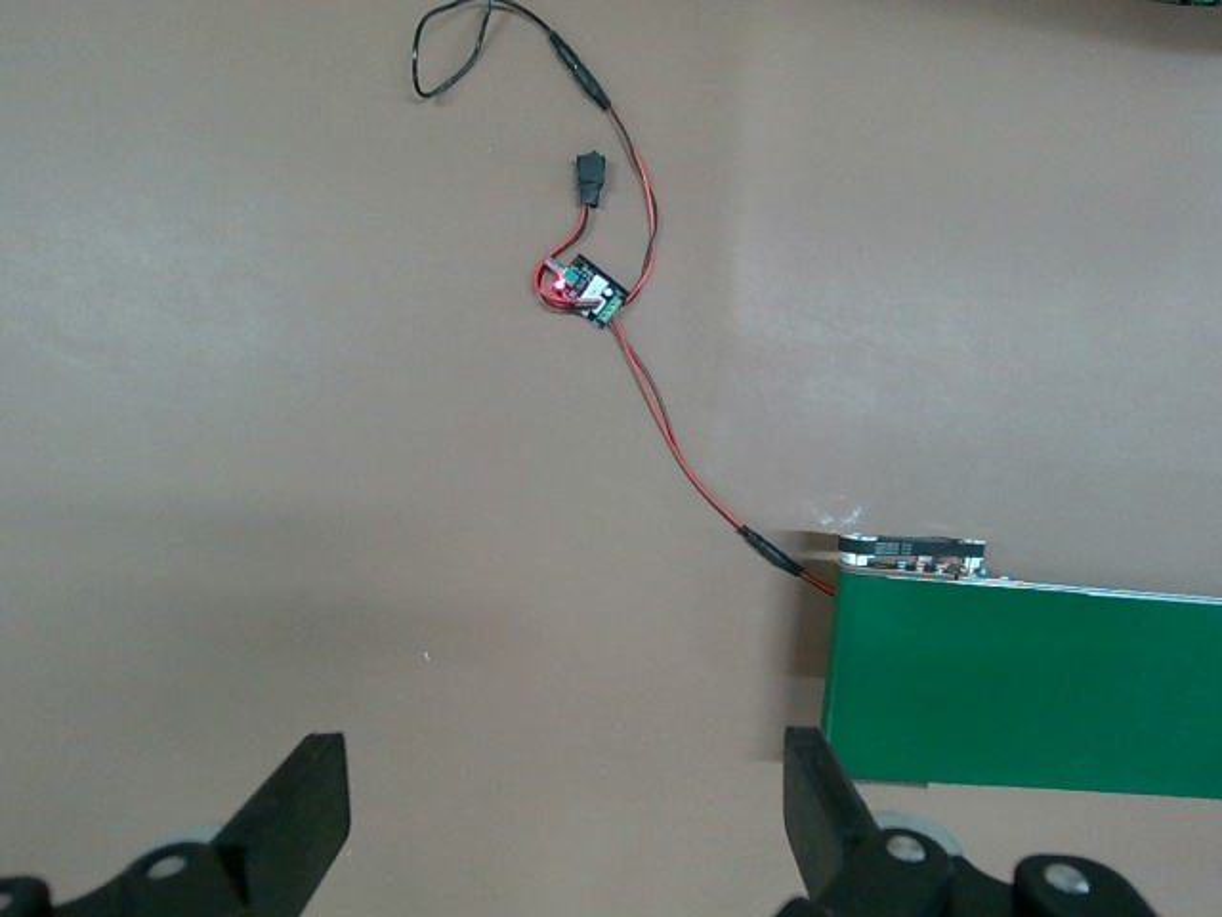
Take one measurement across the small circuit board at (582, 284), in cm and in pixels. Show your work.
Actual size: about 5.0 cm
Edge pixels: (563, 269), (615, 311)
Size in the image = sqrt((615 - 563)^2 + (311 - 269)^2) = 67 px
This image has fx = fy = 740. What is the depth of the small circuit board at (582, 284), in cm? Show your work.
Distance from the camera = focal length * actual size / size in the image = 740 * 5.0 / 67 = 55.2 cm
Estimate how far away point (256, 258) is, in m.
0.551
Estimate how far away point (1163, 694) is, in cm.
53.8
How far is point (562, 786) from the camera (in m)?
0.593
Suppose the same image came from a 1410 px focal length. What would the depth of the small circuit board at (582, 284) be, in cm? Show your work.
Distance from the camera = focal length * actual size / size in the image = 1410 * 5.0 / 67 = 105.2 cm
